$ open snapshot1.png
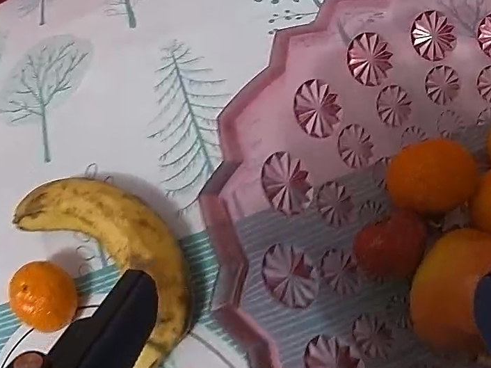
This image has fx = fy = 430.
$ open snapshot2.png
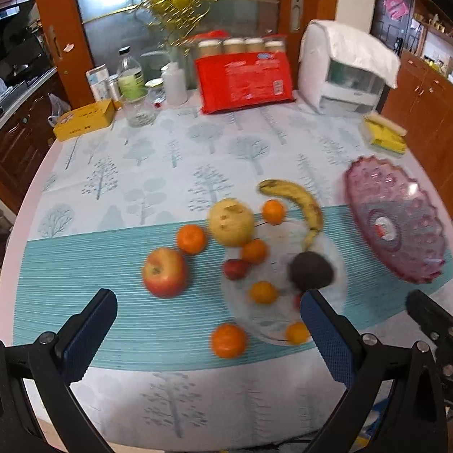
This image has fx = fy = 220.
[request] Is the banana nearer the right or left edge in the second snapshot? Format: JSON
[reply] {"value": "right"}
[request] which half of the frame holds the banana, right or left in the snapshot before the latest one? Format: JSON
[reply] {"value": "left"}
